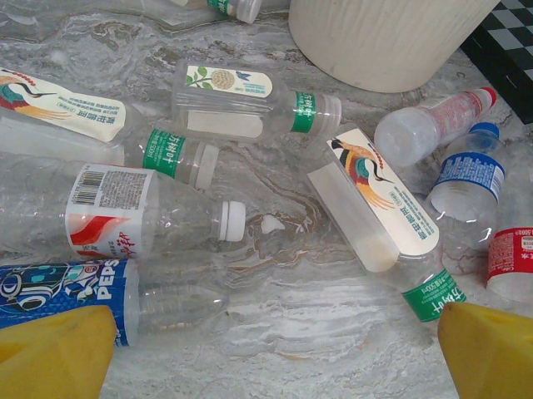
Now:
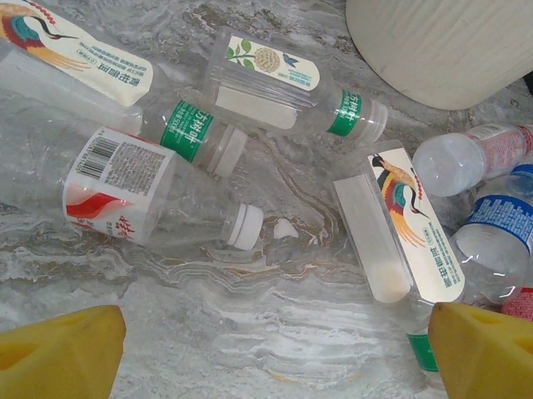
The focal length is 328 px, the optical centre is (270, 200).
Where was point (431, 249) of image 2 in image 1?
[401, 209]
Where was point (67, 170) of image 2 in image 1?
[65, 204]
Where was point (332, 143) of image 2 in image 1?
[300, 141]
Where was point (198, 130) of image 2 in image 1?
[173, 150]
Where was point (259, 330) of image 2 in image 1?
[265, 318]
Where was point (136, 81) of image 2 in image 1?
[112, 119]
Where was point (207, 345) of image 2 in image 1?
[219, 340]
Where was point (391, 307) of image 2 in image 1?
[384, 275]
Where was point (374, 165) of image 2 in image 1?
[333, 147]
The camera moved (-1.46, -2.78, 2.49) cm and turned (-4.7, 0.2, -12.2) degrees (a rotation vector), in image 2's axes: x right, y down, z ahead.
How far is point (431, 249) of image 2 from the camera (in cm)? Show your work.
Same point in image 1: (401, 209)
Lens distortion: small
Corrected for the turn = (401, 209) rotated by (4.7, -0.2, 12.2) degrees = (397, 210)
Parallax in y = 210 − 249 = -39 px
Pixels from centre = 210 − 200 = 10 px
Depth = (focal length × move down − pixels from centre × move ahead) ÷ parallax = (328 × (-2.78) − 10 × 2.49) ÷ (-39) = (-911.84 − 24.9) ÷ (-39) = -936.74 ÷ (-39) = 24.0 cm
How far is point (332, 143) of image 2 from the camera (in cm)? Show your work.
Same point in image 1: (300, 141)
Lens distortion: small
Corrected for the turn = (300, 141) rotated by (4.7, -0.2, 12.2) degrees = (314, 121)
Parallax in y = 121 − 143 = -22 px
Pixels from centre = 121 − 200 = -79 px
Depth = (focal length × move down − pixels from centre × move ahead) ÷ parallax = (328 × (-2.78) − (-79) × 2.49) ÷ (-22) = (-911.84 − (-196.71)) ÷ (-22) = -715.13 ÷ (-22) = 32.5 cm
